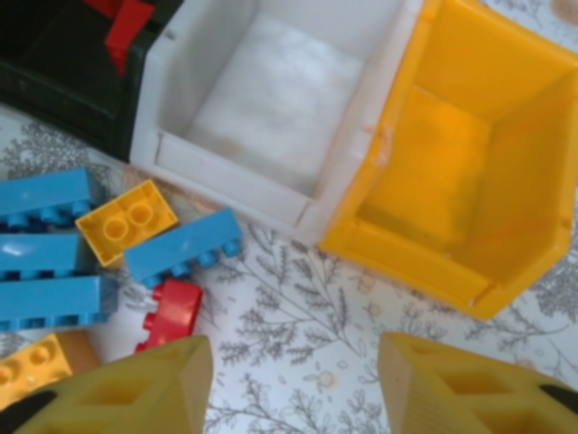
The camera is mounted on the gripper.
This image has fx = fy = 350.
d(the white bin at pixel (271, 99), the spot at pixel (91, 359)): 0.21 meters
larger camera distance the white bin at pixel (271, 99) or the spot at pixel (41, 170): The white bin at pixel (271, 99)
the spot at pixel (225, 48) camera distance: 0.25 meters
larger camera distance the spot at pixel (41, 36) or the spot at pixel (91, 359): The spot at pixel (41, 36)
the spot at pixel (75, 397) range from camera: 0.06 meters
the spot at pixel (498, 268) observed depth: 0.21 meters
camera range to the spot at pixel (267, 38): 0.28 meters
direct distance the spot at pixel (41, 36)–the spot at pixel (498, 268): 0.34 meters
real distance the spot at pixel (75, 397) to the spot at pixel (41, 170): 0.21 meters
